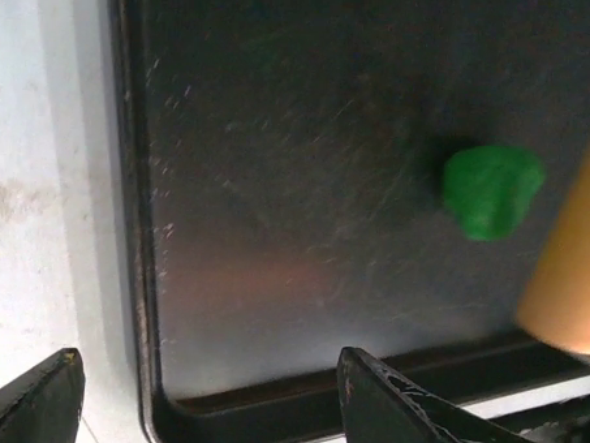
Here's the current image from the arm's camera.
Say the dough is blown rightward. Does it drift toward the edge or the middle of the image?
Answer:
the edge
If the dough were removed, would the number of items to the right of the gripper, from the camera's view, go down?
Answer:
yes
